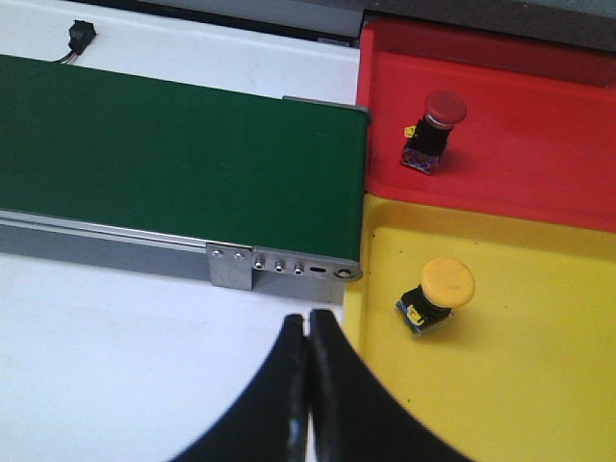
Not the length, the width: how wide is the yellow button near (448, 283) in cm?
3.6 centimetres
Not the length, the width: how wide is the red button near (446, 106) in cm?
3.5 centimetres
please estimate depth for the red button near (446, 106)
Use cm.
41.4 centimetres
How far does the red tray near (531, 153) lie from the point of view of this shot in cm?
49.8 centimetres
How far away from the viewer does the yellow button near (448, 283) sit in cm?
32.8 centimetres
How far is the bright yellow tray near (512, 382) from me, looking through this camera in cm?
36.9 centimetres
